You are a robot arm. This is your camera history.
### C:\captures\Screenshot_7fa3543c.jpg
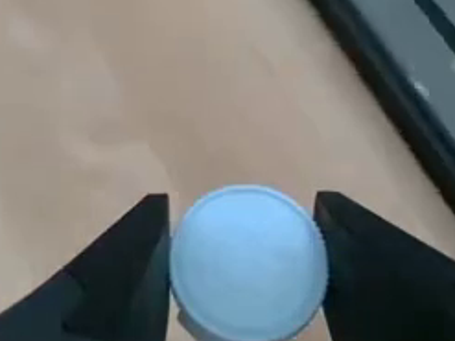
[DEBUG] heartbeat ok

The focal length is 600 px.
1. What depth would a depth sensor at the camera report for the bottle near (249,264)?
10.0 centimetres
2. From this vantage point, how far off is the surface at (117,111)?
34.5 centimetres
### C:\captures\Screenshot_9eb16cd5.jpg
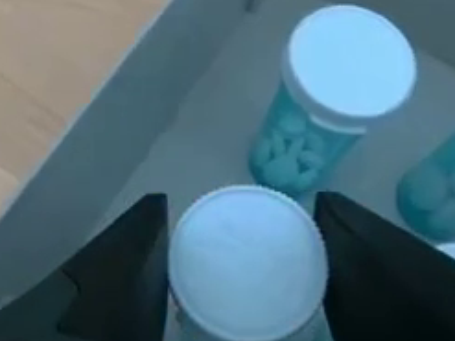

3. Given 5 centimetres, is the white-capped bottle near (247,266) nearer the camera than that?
nope
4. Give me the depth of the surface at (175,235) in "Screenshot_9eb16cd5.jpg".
9.9 centimetres
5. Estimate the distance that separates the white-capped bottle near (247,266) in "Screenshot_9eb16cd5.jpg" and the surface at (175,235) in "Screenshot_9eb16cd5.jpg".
1.3 centimetres
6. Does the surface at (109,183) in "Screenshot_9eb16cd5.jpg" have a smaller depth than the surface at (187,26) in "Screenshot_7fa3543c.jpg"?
yep
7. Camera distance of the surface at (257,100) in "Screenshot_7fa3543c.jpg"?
38.0 centimetres
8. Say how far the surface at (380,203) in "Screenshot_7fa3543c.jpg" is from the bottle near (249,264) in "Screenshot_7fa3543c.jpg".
29.4 centimetres
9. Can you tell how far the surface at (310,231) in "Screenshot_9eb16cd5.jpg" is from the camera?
10.2 centimetres
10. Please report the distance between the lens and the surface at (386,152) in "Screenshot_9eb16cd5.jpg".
18.6 centimetres
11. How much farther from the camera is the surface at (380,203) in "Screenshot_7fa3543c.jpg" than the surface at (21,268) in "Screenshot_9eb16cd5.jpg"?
25.1 centimetres
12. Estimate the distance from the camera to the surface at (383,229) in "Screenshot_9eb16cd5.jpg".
9.1 centimetres
